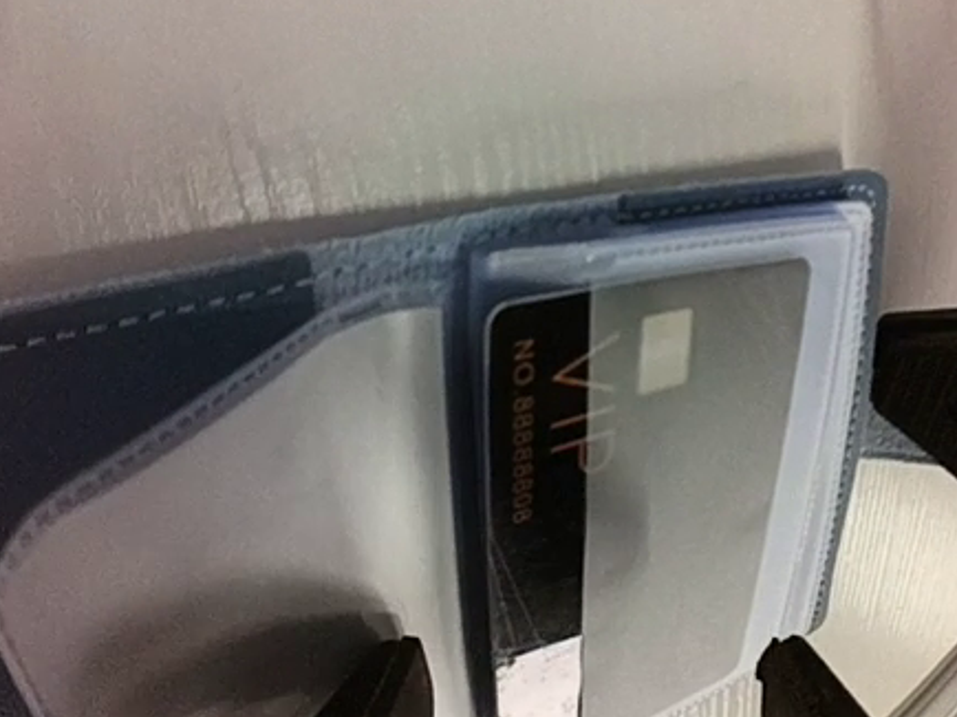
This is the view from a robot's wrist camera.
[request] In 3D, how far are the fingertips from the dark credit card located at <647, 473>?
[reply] 3.3 cm.
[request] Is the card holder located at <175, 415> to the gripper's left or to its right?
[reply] Left.
